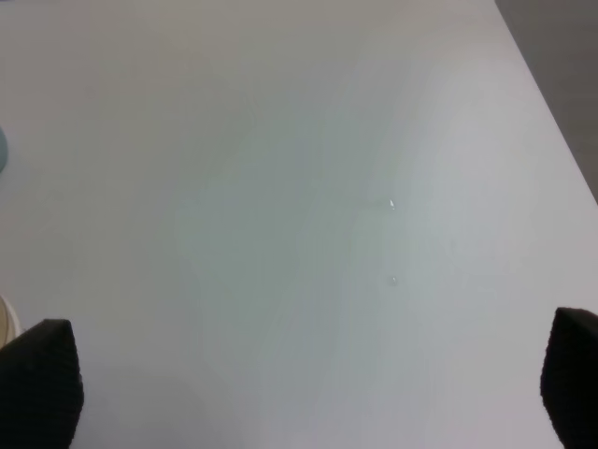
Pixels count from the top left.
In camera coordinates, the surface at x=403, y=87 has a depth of 52.3 centimetres.
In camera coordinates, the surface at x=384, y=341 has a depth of 36.4 centimetres.
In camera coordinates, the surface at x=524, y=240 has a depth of 42.4 centimetres.
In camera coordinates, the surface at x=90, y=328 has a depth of 35.4 centimetres.
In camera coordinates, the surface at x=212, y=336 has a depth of 35.7 centimetres.
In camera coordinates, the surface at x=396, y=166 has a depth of 46.1 centimetres.
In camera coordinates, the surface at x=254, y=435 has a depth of 32.2 centimetres.
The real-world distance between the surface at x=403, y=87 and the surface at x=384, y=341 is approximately 25.9 centimetres.
